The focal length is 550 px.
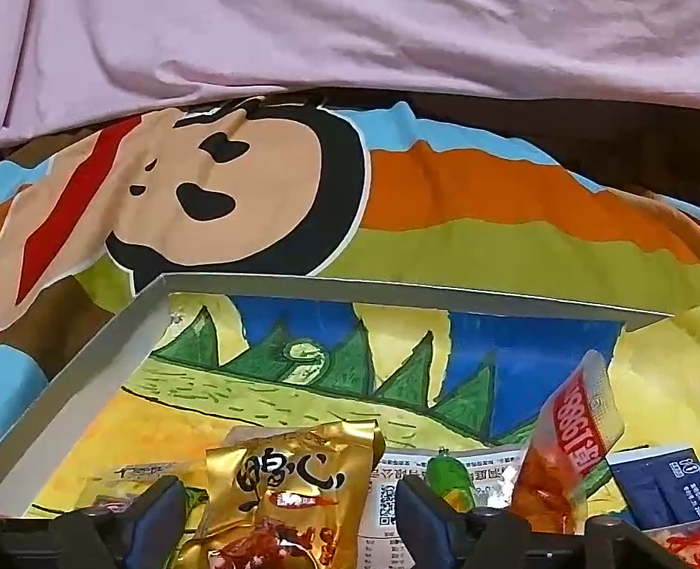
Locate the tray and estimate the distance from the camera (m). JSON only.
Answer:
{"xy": [78, 392], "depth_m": 0.253}

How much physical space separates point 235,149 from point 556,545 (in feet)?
1.334

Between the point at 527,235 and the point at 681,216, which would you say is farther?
the point at 681,216

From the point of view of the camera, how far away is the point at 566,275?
32.3cm

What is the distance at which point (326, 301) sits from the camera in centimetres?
31.7

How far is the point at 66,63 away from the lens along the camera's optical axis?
59.3cm

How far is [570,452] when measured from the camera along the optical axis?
139 mm

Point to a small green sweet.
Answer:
(447, 477)

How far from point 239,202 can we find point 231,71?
18.8 cm

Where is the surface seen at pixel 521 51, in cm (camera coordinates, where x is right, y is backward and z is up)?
(15.6, -44.6, 21.0)

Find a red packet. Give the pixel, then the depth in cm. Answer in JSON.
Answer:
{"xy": [572, 437], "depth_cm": 13.9}

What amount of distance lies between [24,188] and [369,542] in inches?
16.62

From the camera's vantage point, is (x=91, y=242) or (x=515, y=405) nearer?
(x=515, y=405)

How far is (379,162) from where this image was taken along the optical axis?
413 millimetres

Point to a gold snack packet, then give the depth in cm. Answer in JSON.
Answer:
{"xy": [285, 533], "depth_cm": 15.1}

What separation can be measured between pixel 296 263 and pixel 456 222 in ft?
0.356

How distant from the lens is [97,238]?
0.340 meters

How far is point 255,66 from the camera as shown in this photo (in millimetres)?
502

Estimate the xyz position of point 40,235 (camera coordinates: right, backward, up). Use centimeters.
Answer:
(-22.4, -35.8, 4.1)

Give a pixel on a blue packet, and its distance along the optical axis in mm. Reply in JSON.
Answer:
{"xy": [668, 488], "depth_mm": 195}

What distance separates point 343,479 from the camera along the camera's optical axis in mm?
167

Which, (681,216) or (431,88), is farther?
(431,88)
